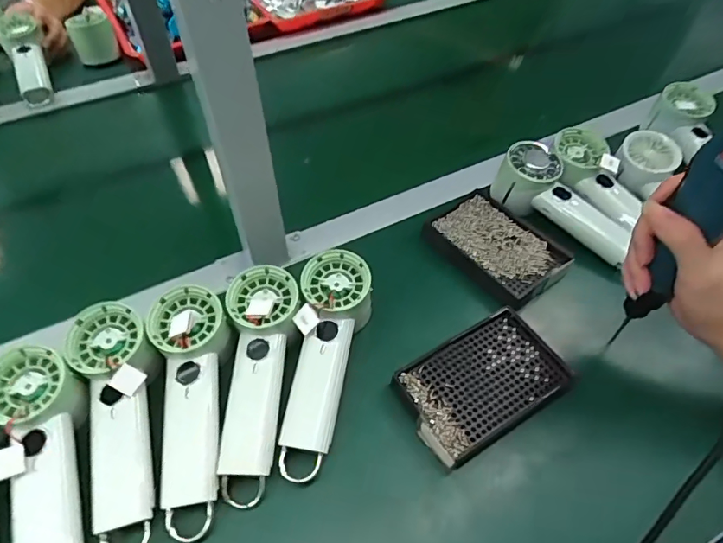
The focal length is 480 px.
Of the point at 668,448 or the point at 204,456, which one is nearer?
the point at 204,456

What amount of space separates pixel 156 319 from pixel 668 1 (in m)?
1.33

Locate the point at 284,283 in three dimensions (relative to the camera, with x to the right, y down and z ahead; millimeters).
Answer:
(-71, 11, 445)

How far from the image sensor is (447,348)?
446 millimetres

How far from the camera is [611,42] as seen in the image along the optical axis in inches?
46.59

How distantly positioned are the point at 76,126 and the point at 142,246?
0.692 ft

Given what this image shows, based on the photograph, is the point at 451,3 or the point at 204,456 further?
the point at 451,3

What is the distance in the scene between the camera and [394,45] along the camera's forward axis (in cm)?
90.1

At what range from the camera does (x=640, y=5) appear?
1.08 metres

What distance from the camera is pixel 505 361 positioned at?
1.433 feet

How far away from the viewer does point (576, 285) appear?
514 mm

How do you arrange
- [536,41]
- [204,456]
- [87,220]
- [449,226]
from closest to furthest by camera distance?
[204,456], [449,226], [87,220], [536,41]

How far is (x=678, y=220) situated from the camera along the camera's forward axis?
32.8cm

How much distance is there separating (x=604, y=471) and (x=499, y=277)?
197 millimetres

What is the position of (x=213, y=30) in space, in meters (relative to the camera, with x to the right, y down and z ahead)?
(-0.100, -0.162, 0.323)

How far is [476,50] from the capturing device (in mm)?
1023

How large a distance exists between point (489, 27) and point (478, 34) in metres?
0.03

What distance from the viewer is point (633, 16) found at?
3.647ft

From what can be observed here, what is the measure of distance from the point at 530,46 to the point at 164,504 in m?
1.11

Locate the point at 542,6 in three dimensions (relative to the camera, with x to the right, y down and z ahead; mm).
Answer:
(358, -524, 948)

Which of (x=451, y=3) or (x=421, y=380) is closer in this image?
(x=421, y=380)

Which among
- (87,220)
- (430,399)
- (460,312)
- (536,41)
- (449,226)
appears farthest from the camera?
(536,41)

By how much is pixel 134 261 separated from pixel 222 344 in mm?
472
